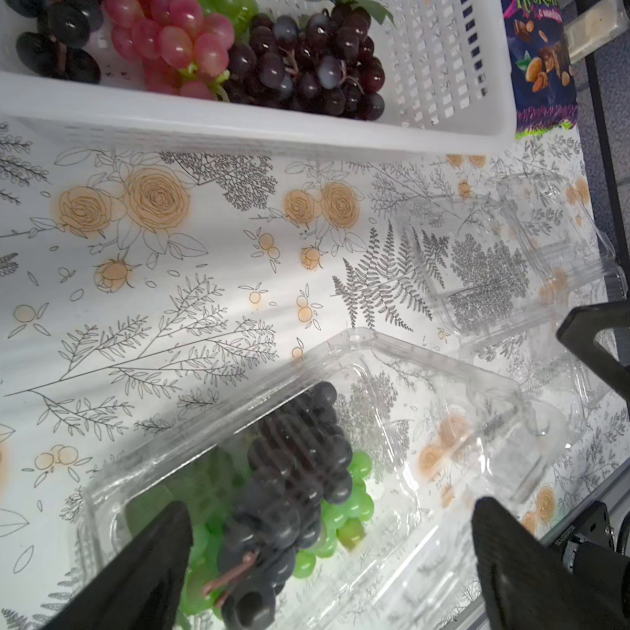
From the hand's current position, the filled container at pixel (106, 507) is to the left.
The lateral correction needed for the empty container at pixel (477, 261) is to the right.
For the fingertips to be even with the empty container at pixel (477, 261), the arm must advance 0.32 meters.
